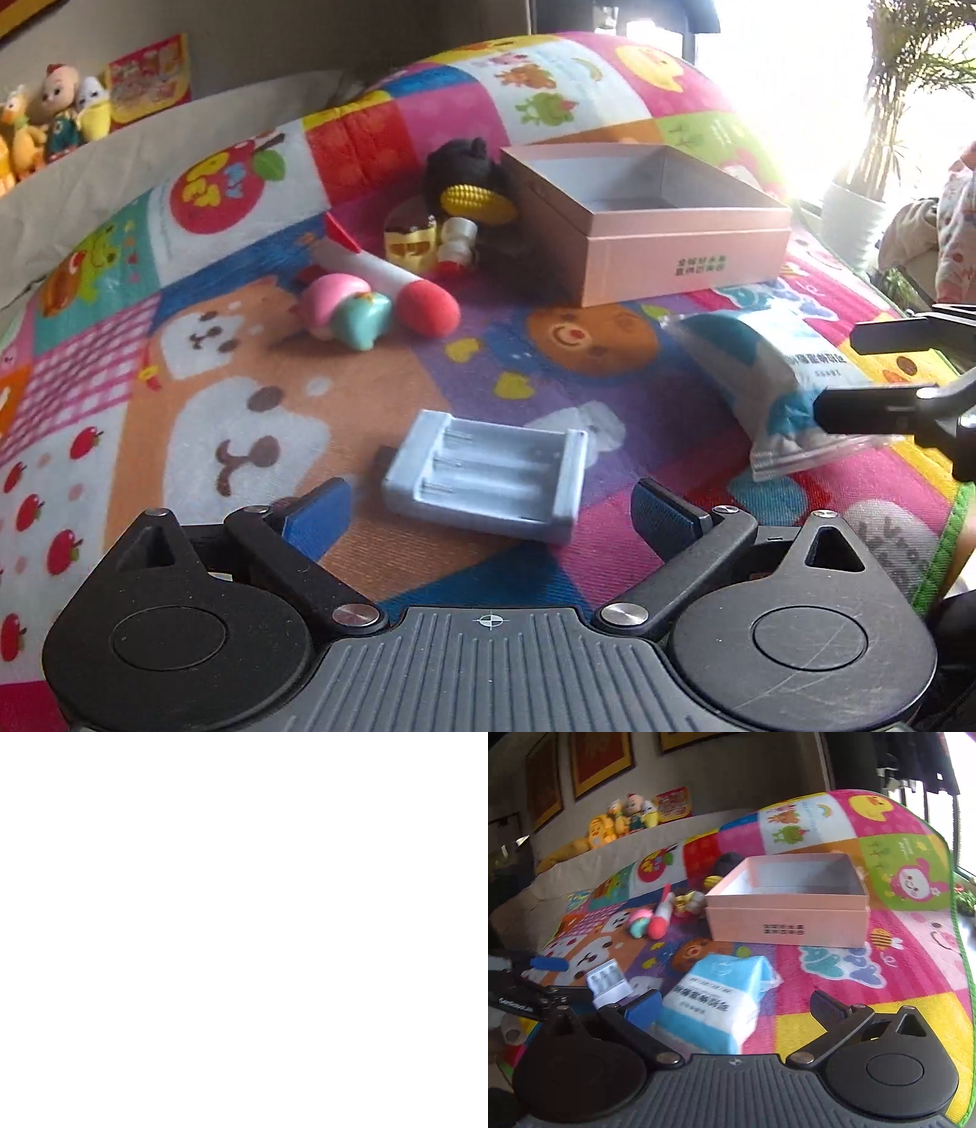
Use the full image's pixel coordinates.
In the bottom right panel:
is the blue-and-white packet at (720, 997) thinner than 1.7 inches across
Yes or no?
No.

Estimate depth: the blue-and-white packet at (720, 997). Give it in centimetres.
16.2 centimetres.

